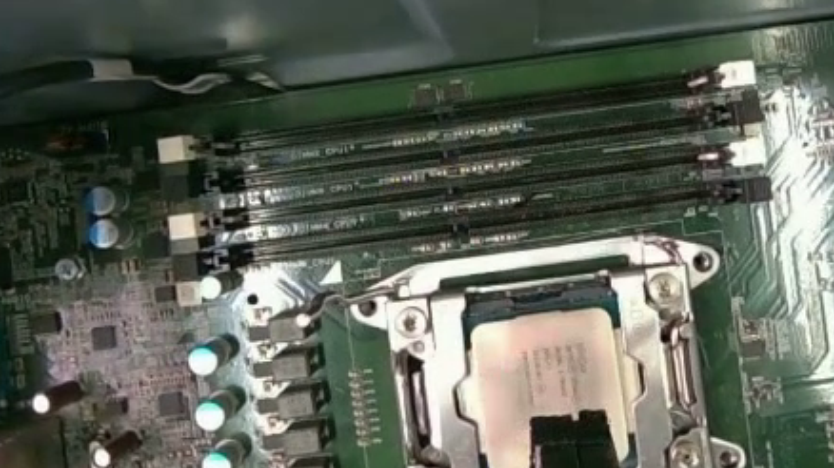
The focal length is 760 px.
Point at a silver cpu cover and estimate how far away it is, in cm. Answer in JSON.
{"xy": [555, 362], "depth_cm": 20.3}
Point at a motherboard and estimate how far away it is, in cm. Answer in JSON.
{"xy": [292, 311], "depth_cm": 20.9}
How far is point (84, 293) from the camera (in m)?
0.210
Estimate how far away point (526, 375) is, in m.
0.203
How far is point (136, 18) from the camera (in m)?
0.137
